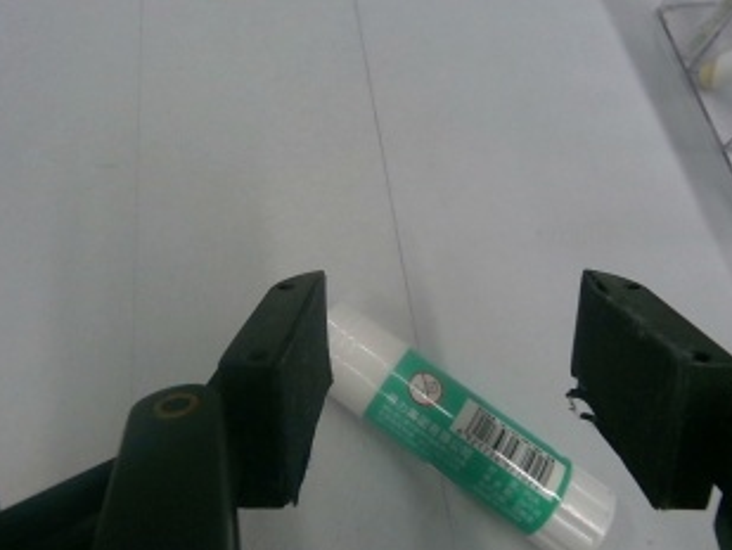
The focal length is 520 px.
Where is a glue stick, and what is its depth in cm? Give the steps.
Location: (392, 387)
Endpoints: (436, 467), (483, 401)
Span in pixels = sqrt((483 - 436)**2 + (467 - 401)**2) = 81 px
Actual span ~ 2.3 cm
Distance from the camera = focal length * actual span / span in pixels = 520 * 2.3 / 81 = 14.8 cm
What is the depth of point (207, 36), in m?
0.216
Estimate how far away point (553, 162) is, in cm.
20.7
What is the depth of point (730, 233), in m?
0.201
